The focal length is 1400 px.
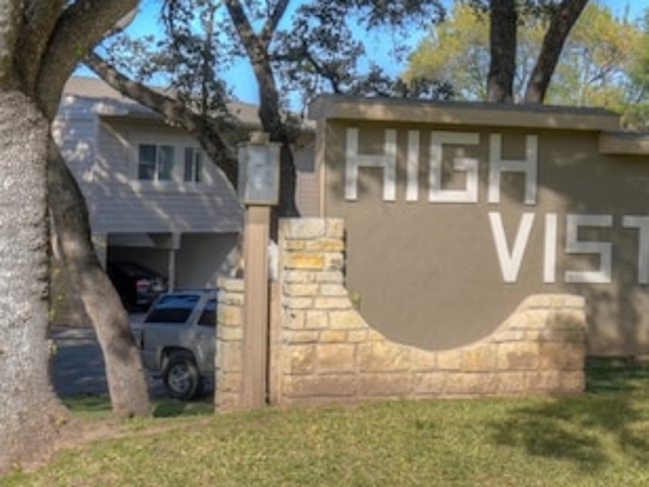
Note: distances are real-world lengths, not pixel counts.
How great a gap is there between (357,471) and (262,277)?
2560 millimetres

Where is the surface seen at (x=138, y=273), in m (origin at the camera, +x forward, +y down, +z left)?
(37.96, 0.79, 4.97)

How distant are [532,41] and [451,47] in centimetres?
527

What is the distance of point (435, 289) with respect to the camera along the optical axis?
1194 centimetres

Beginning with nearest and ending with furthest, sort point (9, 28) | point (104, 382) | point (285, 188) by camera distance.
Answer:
point (9, 28)
point (285, 188)
point (104, 382)

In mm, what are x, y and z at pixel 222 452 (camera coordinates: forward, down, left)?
(9620, 1419, 692)

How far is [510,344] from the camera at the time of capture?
1171cm

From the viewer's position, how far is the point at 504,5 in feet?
59.8

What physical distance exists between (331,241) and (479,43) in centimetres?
4061

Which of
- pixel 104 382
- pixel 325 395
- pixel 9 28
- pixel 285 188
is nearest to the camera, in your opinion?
pixel 9 28

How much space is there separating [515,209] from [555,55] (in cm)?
666

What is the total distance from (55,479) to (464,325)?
416 centimetres

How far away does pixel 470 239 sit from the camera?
12.0 m

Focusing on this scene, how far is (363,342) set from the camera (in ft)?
37.2

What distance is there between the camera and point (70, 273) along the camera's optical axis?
14769mm

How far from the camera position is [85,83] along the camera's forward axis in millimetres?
38174

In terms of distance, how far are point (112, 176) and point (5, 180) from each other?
26.0 m

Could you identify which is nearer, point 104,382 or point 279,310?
point 279,310

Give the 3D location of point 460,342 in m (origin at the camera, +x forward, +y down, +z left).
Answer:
(12.00, 0.85, -1.17)

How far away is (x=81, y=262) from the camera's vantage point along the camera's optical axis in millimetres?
14571

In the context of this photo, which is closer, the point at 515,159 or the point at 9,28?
the point at 9,28

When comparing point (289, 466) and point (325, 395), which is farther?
point (325, 395)

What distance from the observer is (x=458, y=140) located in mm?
12021
